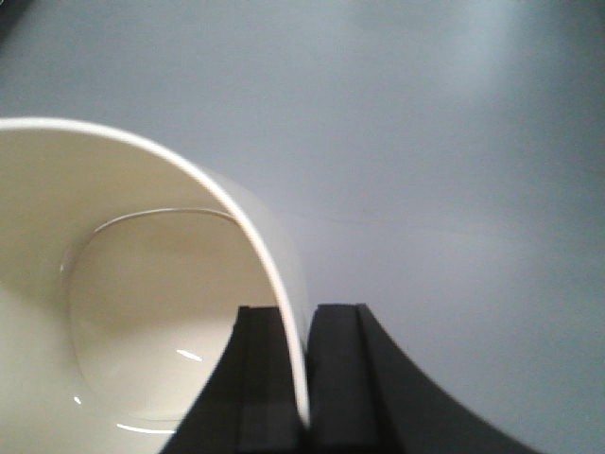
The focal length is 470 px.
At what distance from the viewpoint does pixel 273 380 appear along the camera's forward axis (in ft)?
0.286

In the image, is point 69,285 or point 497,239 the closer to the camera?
point 69,285

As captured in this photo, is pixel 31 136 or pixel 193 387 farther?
pixel 193 387

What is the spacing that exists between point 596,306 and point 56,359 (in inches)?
55.95

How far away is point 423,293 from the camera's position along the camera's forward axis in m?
1.244

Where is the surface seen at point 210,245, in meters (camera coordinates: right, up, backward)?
(-0.035, -0.013, -0.180)

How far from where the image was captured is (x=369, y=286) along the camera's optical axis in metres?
1.123

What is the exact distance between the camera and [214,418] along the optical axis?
75mm

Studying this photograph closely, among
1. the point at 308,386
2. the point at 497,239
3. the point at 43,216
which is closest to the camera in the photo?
the point at 308,386

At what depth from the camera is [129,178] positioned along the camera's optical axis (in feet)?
0.487

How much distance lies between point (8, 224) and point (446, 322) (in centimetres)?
126.6

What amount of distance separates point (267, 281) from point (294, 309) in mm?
73

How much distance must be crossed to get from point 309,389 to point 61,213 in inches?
4.56

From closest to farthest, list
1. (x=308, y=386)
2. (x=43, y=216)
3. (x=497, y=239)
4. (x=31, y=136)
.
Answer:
(x=308, y=386)
(x=31, y=136)
(x=43, y=216)
(x=497, y=239)

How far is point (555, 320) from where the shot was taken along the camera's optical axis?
1258mm

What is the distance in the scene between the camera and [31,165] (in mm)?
135

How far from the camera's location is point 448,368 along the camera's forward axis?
3.974ft

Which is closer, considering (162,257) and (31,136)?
(31,136)

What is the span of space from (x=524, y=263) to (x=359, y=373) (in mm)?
1112

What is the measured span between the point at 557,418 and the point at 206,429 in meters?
1.278

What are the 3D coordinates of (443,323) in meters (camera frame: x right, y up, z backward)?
(0.386, -0.304, -1.282)

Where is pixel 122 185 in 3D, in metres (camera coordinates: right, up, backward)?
(-0.058, 0.008, -0.152)

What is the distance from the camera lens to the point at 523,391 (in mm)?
1146
